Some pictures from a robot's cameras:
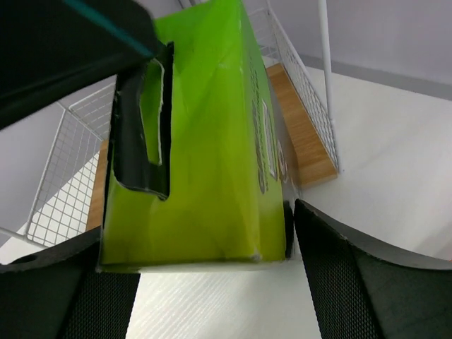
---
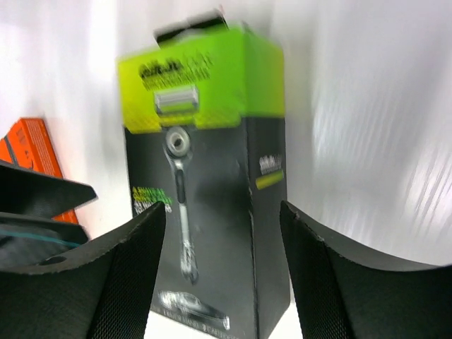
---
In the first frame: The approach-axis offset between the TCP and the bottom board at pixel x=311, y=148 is 11.4 cm.
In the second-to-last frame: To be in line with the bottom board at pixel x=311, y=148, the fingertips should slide 8.9 cm to the right.
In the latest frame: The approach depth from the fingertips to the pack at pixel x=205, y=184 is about 1.7 cm.
